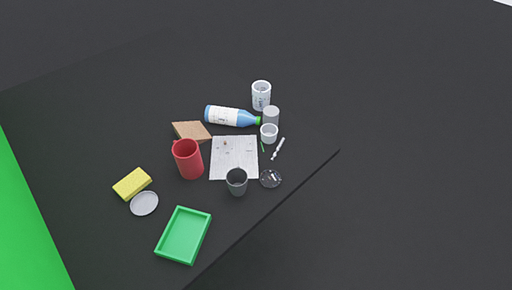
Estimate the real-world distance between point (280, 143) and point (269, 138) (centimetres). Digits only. 5
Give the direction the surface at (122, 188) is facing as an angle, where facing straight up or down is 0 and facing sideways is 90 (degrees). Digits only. 0
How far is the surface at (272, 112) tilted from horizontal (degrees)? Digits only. 1
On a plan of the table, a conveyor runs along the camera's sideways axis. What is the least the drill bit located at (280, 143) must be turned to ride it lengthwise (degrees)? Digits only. 65
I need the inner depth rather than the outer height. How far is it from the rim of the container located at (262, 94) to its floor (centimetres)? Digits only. 9
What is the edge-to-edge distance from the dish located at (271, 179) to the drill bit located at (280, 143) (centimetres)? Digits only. 4
